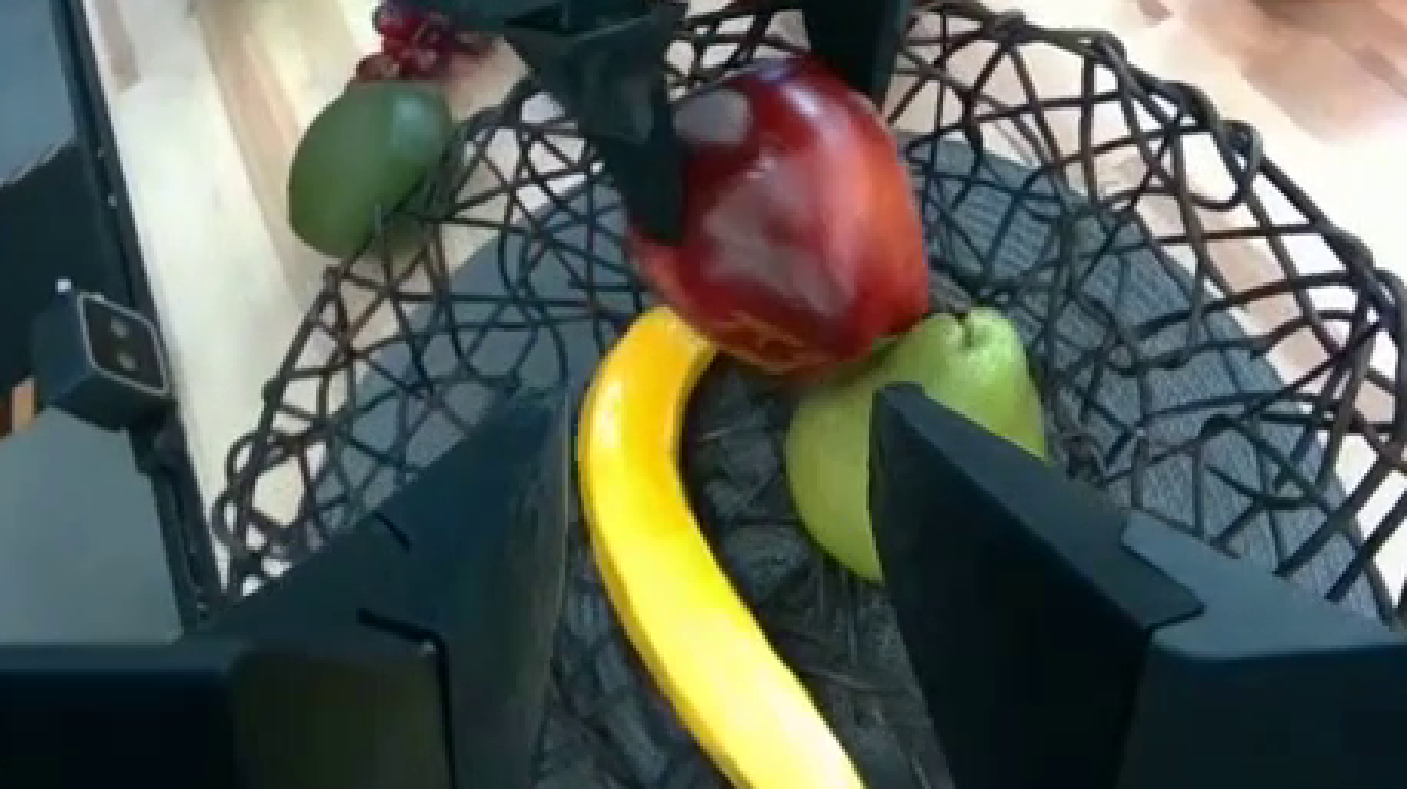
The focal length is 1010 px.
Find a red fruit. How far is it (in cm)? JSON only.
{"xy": [791, 277], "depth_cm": 25.9}
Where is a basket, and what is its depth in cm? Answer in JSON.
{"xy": [1214, 320], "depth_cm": 34.4}
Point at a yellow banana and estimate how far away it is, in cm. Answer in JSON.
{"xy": [744, 704], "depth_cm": 28.1}
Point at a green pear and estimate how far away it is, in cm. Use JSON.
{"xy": [963, 354], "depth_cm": 27.2}
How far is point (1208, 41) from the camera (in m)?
0.401
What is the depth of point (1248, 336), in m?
0.341
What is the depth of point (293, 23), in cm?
54.7
